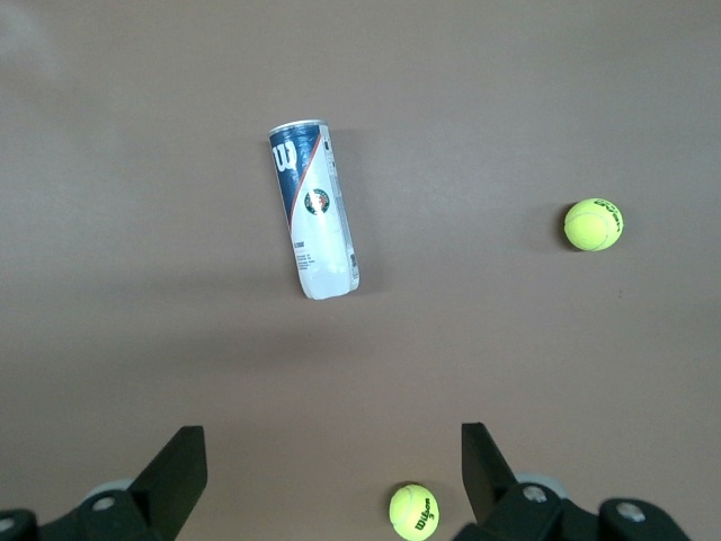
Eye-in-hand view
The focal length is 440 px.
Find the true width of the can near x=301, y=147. About 2.7 inches.
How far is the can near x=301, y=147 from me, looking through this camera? About 19.7 inches.
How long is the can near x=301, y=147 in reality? About 8.1 inches.
